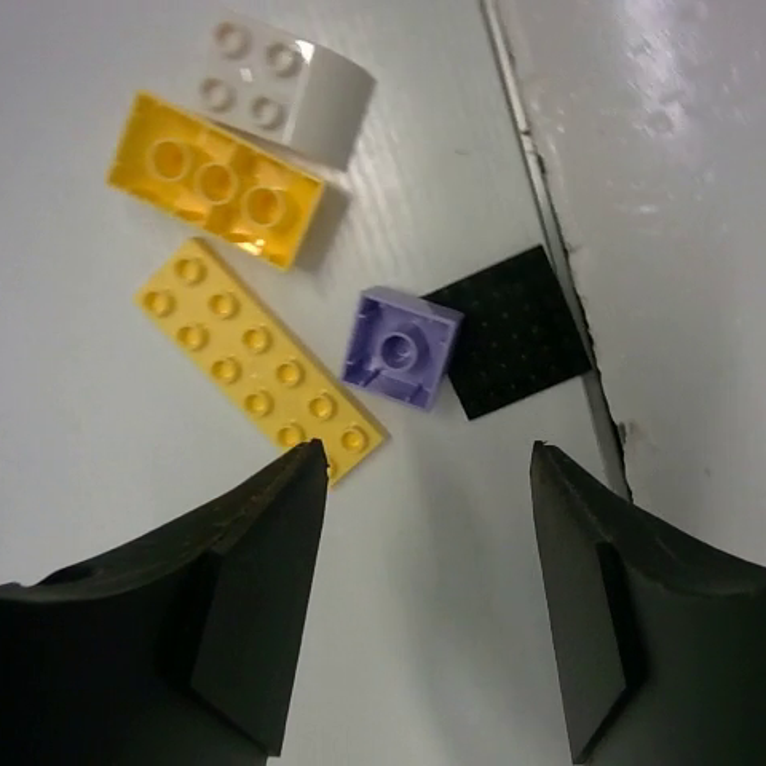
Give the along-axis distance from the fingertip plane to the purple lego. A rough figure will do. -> 6 centimeters
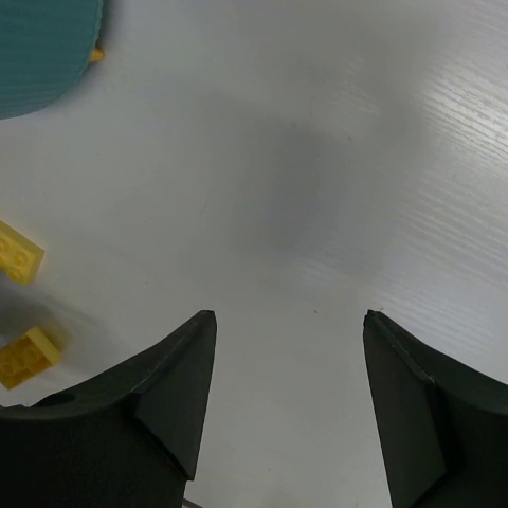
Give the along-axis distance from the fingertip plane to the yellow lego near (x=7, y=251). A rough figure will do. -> 12 centimeters
